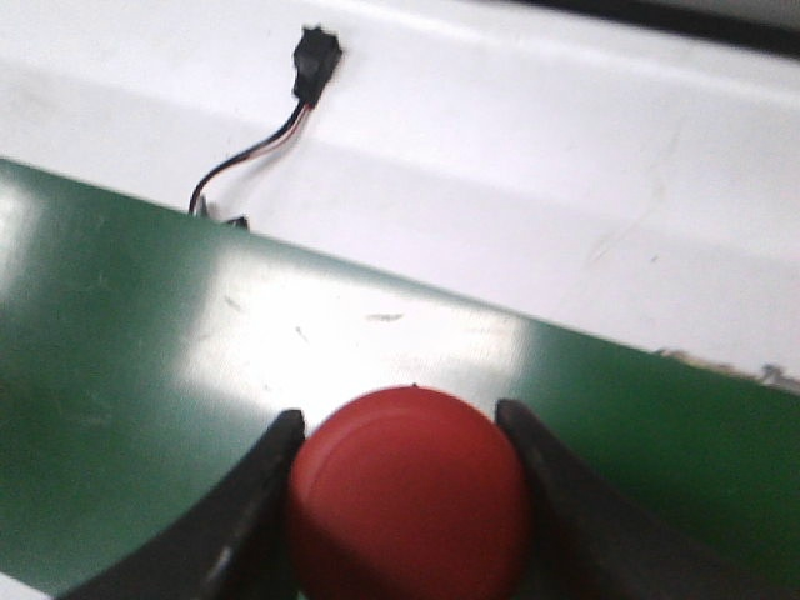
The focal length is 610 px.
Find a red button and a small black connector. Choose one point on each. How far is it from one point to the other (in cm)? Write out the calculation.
Red button: at (409, 505), depth ~ 8.3 cm
Small black connector: at (318, 53), depth ~ 33.3 cm
Gap in the image plane ~ 16.1 cm
Depth gap = 33.3 - 8.3 = 25.0 cm
Total distance = sqrt(gap in the image plane**2 + depth gap**2) = sqrt(16.1**2 + 25.0**2) = 29.7 cm
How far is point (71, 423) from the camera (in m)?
0.238
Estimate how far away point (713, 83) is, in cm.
31.0
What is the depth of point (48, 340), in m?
0.248
